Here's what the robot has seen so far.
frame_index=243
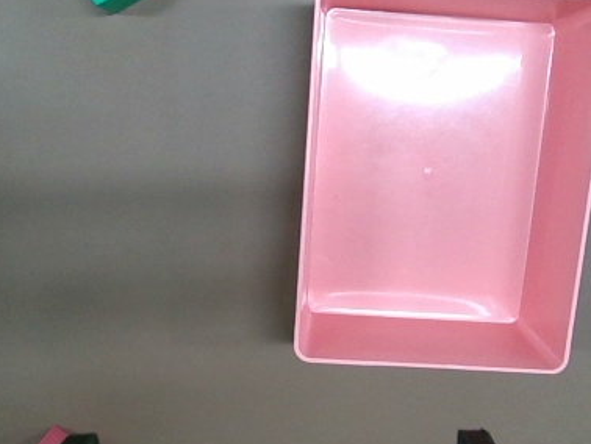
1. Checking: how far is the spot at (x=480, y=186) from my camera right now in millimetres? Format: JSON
{"value_mm": 595}
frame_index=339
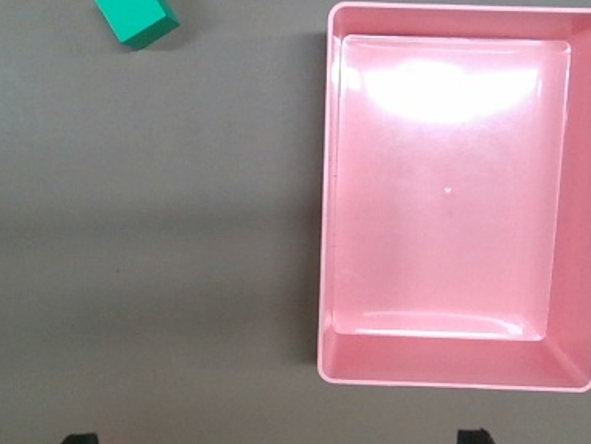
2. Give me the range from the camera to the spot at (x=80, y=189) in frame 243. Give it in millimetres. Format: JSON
{"value_mm": 602}
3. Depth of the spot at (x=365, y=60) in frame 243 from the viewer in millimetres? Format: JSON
{"value_mm": 573}
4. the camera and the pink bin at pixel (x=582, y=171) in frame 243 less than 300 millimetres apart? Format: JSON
{"value": false}
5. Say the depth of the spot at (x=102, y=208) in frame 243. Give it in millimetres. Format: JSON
{"value_mm": 605}
